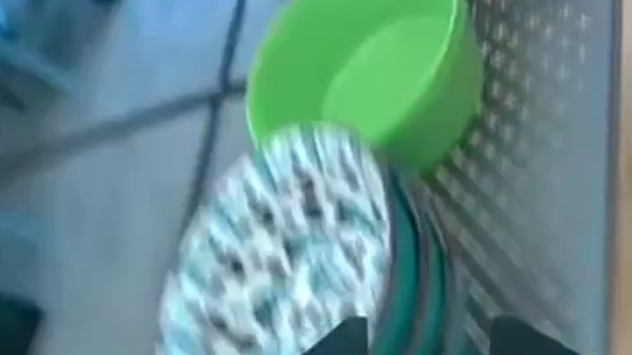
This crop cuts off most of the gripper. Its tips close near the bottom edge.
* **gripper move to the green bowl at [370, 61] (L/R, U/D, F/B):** left by 1 inch, up by 2 inches, forward by 9 inches
